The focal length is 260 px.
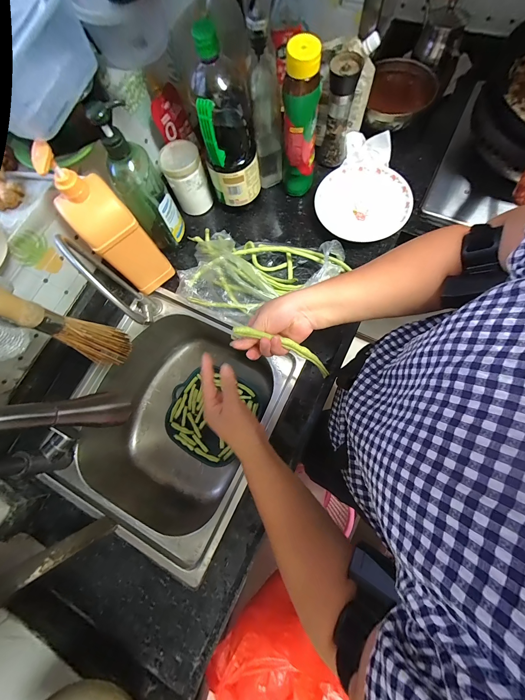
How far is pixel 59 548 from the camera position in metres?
0.39

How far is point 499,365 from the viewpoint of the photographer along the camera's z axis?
170 mm

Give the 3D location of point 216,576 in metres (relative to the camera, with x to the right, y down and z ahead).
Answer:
(-0.079, 0.390, 0.456)

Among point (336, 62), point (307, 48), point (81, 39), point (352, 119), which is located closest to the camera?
point (81, 39)

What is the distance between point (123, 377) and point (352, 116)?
79.1cm

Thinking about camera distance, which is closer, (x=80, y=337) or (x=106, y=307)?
(x=80, y=337)

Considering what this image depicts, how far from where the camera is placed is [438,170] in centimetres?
60.4

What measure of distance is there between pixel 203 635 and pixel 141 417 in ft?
1.55

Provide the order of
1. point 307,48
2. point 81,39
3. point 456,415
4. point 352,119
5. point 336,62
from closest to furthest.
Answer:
point 456,415 < point 81,39 < point 307,48 < point 336,62 < point 352,119

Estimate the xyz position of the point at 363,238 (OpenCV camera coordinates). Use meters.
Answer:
(0.222, -0.245, 0.581)

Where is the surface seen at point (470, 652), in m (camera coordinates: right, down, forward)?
(0.106, 0.154, 0.135)

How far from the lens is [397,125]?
598 mm

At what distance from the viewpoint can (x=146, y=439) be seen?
711mm

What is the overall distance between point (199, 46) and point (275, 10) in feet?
1.00

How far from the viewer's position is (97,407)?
0.34 meters

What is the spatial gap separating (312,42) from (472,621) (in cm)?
67.9

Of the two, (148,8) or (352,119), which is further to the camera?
(352,119)

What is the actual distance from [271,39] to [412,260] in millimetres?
613

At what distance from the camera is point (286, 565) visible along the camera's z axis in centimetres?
28.2

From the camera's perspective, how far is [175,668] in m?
0.43

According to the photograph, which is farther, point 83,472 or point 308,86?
point 83,472

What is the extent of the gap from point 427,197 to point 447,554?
67.2cm

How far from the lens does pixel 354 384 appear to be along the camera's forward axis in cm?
32.5
